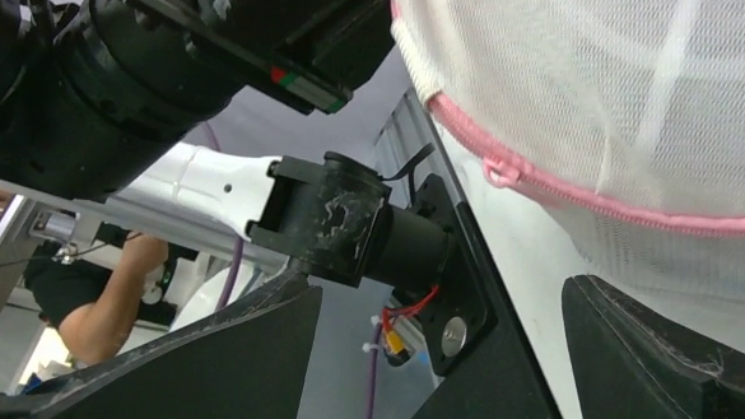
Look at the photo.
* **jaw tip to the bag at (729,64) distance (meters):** 0.086
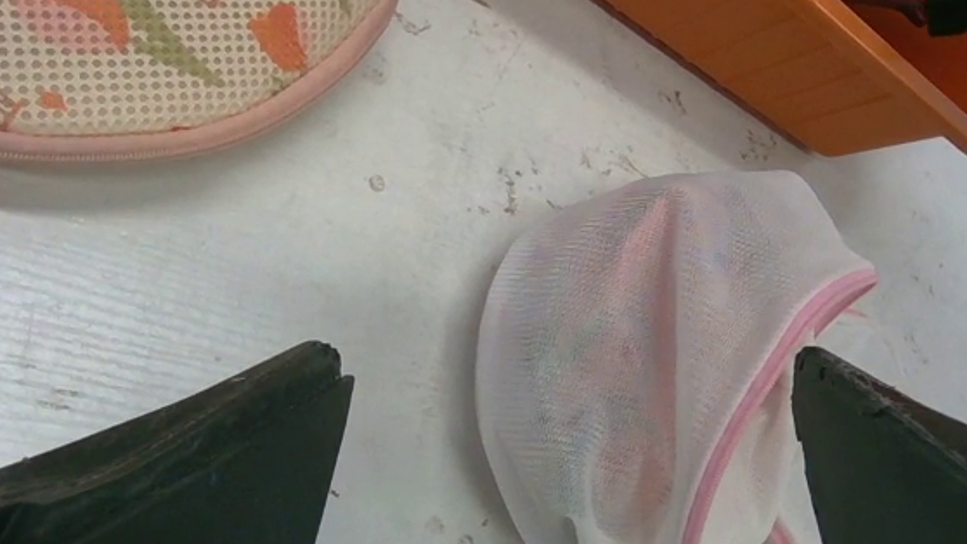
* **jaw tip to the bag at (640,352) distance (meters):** 0.113
